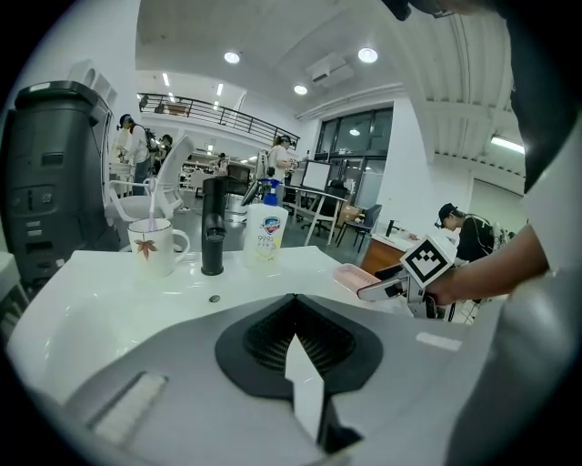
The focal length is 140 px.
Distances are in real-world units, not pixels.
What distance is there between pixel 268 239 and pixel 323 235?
7.659ft

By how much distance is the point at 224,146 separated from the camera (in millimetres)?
4312

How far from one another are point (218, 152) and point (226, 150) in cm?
31.2

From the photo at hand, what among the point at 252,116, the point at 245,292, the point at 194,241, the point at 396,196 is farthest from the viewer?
the point at 252,116

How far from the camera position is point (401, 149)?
113.73 inches

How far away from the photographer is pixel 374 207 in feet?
6.602

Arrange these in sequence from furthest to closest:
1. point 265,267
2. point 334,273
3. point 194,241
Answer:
1. point 194,241
2. point 334,273
3. point 265,267

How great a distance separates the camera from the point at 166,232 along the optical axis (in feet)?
0.563

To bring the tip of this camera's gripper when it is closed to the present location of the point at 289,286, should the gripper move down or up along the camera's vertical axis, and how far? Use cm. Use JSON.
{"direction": "down", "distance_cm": 6.0}

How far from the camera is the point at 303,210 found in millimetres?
2172

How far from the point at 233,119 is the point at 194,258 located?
6.088 metres

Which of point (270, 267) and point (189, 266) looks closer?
point (189, 266)

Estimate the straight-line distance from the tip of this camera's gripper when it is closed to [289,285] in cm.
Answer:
17.7

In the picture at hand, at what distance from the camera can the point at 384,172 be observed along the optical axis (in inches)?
132.84

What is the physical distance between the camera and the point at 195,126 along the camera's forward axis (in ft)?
11.416

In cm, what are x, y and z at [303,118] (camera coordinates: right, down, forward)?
(48.5, -533.3, 540.1)

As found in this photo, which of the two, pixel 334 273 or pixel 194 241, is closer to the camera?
pixel 334 273

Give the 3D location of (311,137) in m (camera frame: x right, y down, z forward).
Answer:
(0.830, -4.224, 5.452)

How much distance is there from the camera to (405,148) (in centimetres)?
281.1

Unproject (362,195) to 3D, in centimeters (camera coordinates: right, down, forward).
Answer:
(237.8, -125.3, 433.9)

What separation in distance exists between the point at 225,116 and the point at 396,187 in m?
6.303

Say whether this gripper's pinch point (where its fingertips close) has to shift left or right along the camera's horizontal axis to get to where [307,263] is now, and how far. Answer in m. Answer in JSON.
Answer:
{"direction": "right", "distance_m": 0.033}

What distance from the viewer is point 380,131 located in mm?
3571

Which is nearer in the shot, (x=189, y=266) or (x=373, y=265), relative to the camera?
(x=189, y=266)

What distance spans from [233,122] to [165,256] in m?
6.215

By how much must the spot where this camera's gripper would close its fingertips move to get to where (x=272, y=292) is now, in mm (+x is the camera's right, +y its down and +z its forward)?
(-47, 61, 134)

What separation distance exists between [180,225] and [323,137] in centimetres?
625.3
